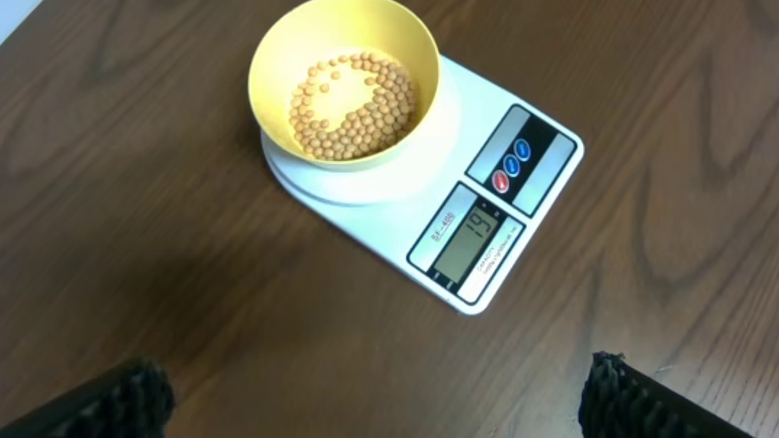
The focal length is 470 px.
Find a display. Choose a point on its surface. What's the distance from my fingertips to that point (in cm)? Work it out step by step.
Where the fingertips would meet: pixel (374, 389), depth ≈ 9.5 cm
Display: pixel (480, 224), depth ≈ 32.0 cm
Ahead = object depth − fingertip depth = 32.0 − 9.5 = 22.5 cm
Right of the fingertips ≈ 7.0 cm
Down from the fingertips ≈ -3.3 cm
Total distance = √(ahead² + right² + down²) = √(22.5² + 7.0² + (-3.3)²) = 23.8 cm
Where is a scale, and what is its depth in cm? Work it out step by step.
Location: (444, 208)
Opposite edges: (360, 242), (473, 72)
Size in the image = √((473 − 360)² + (242 − 72)²) = 204 px
True size ≈ 15.2 cm
Depth = focal length × true size / size in the image = 470 × 15.2 / 204 = 35.0 cm
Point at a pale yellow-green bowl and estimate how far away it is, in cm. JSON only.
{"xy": [344, 23], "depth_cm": 32.0}
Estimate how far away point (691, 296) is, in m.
0.31
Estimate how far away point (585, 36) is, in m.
0.38
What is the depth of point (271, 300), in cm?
33.3
